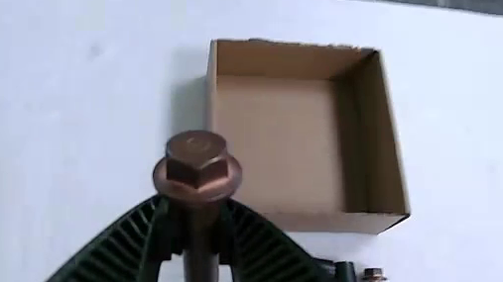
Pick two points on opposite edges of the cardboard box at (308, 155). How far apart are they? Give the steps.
Actual size: about 17.1 cm
Edge pixels: (308, 46), (308, 230)
Size in pixels = 230 - 46 = 184 px
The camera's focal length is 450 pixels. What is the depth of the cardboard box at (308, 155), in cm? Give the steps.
Distance = focal length * actual size / size in pixels = 450 * 17.1 / 184 = 41.8 cm
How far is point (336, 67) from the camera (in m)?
0.44
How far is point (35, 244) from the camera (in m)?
0.36
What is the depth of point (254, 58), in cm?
43.5
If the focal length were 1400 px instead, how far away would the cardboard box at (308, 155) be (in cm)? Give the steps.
Distance = focal length * actual size / size in pixels = 1400 * 17.1 / 184 = 130.1 cm
